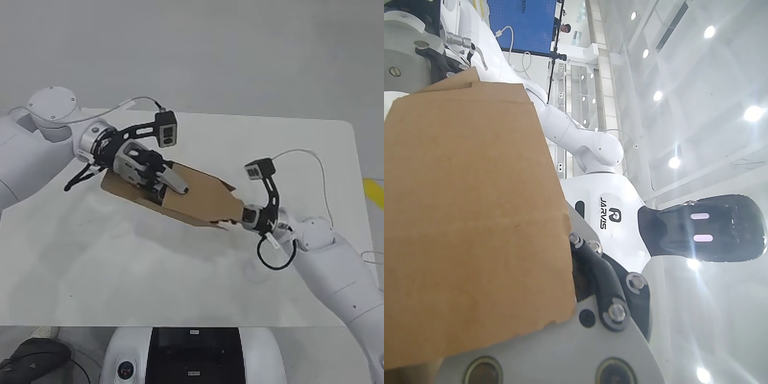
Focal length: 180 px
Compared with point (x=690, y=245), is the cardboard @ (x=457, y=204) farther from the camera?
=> No
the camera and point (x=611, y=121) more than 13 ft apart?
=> Yes
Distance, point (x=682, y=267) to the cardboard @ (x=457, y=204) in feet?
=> About 16.4 ft
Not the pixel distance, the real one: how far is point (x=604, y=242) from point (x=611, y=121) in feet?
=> About 20.0 ft
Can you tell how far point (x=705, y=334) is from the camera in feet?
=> About 11.7 ft
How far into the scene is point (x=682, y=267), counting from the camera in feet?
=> About 13.4 ft
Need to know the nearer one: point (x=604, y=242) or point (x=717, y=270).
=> Point (x=604, y=242)
